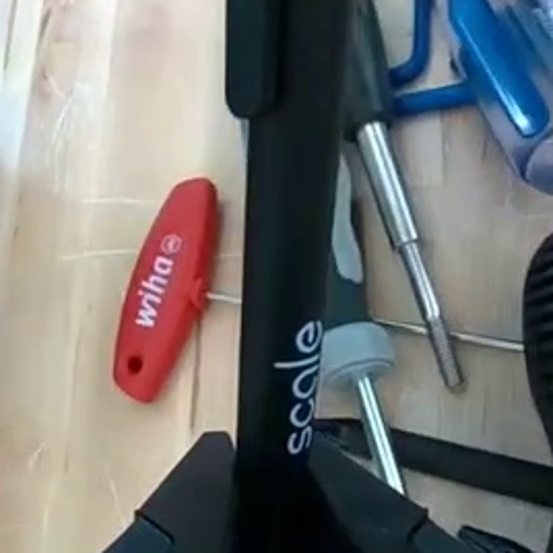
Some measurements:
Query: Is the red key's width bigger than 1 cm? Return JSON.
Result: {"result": true}
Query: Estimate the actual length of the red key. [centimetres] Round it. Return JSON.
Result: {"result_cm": 8}
